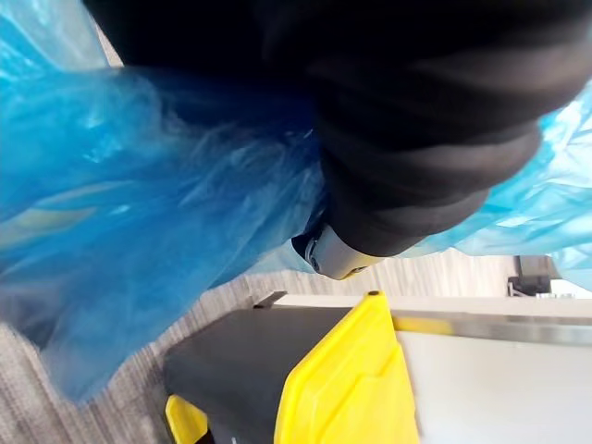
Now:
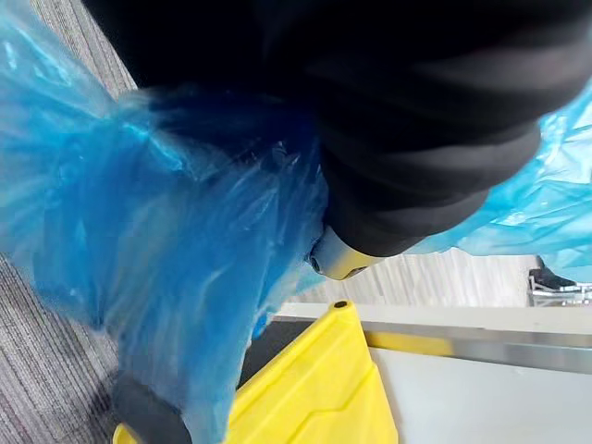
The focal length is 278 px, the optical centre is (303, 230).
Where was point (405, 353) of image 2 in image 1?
[424, 335]
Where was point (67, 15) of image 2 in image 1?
hidden
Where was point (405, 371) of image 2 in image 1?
[422, 350]
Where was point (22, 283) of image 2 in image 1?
hidden
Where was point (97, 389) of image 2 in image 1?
[151, 364]
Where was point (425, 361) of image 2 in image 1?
[440, 341]
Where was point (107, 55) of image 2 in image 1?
hidden
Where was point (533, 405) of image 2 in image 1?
[527, 373]
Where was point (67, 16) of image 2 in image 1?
hidden
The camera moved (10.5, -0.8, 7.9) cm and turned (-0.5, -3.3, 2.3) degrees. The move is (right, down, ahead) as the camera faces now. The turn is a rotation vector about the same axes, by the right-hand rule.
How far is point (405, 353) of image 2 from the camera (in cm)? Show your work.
In image 1: (424, 335)
Lens distortion: small
Corrected for the turn = (424, 335) rotated by (0.5, 3.3, -2.3) degrees = (447, 330)
Disparity in x = 447 - 405 = 42 px
Pixels from centre = 447 - 303 = 144 px
Depth = (focal length × move right - pixels from centre × move ahead) / disparity = (278 × 10.5 - 144 × 7.9) / 42 = (2919 - 1137.6) / 42 = 1781.4 / 42 = 42.4 cm
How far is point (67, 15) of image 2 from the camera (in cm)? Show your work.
In image 1: hidden, so can't triangulate
Depth by eye ≈ 52.8 cm
